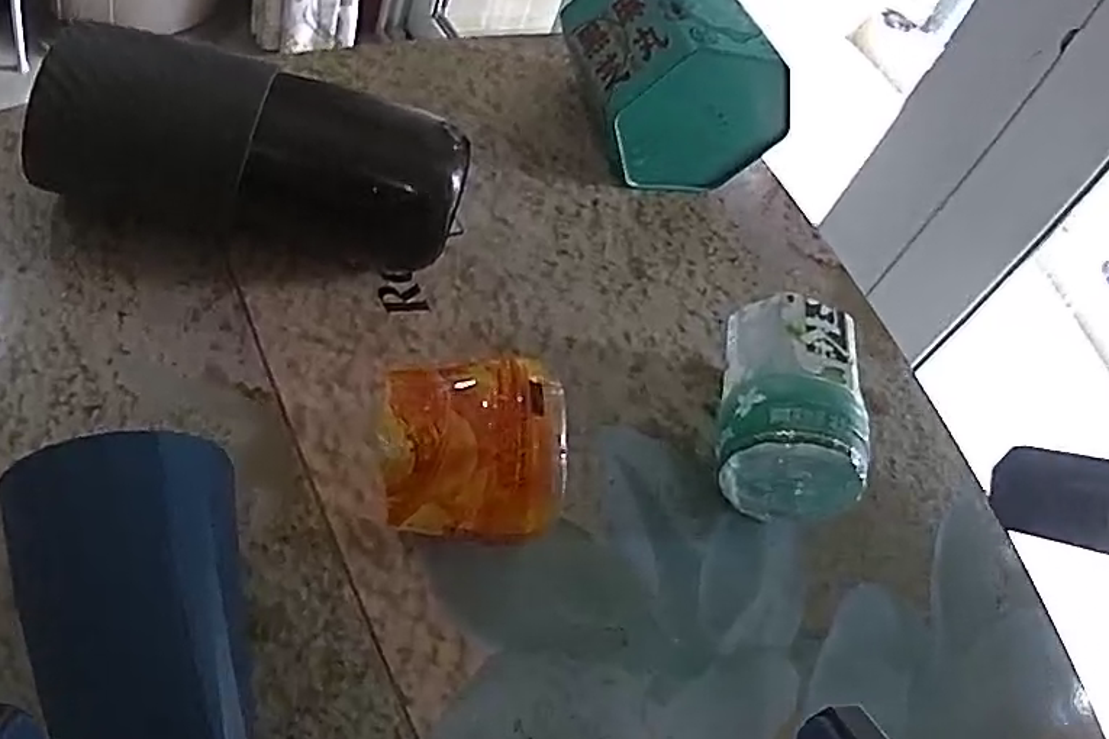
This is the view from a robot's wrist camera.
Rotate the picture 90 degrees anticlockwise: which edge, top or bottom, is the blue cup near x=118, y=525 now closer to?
Bottom
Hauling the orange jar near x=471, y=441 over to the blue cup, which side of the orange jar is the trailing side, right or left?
Right
